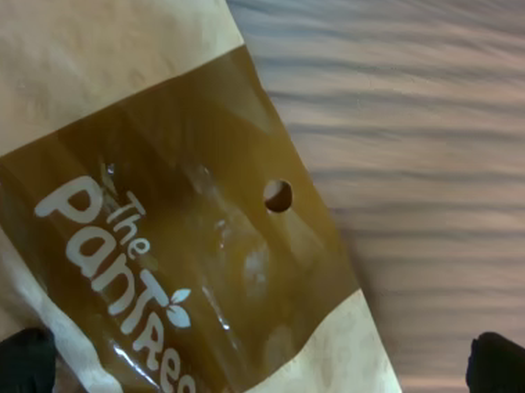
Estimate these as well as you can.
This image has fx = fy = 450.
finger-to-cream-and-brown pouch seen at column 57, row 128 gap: 0.06 m.
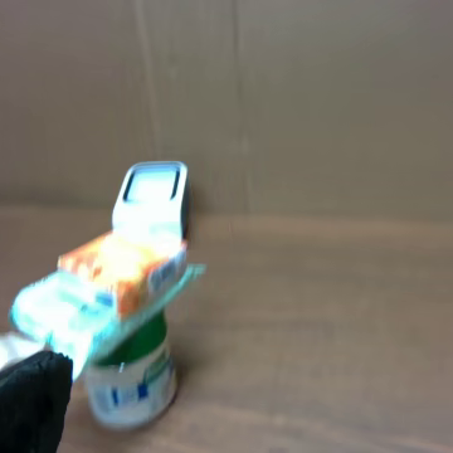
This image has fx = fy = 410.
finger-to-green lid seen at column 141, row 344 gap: 0.21 m.
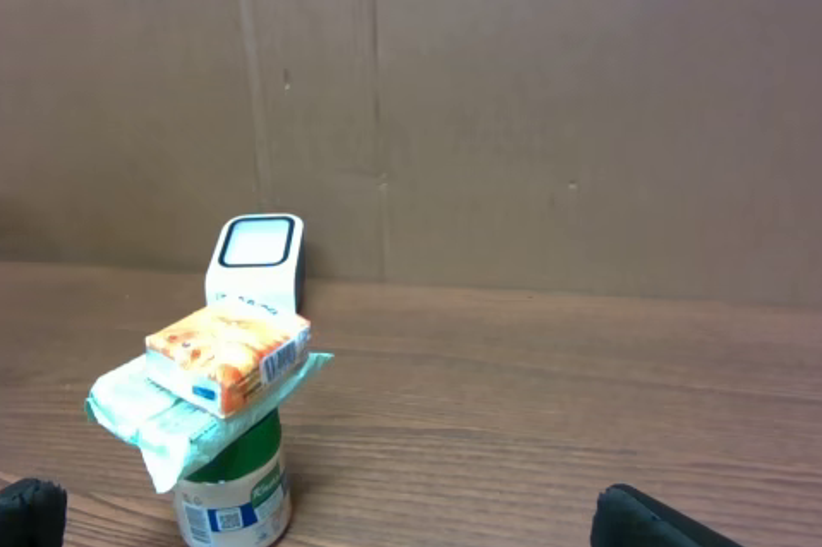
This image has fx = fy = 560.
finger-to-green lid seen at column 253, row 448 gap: 0.20 m.
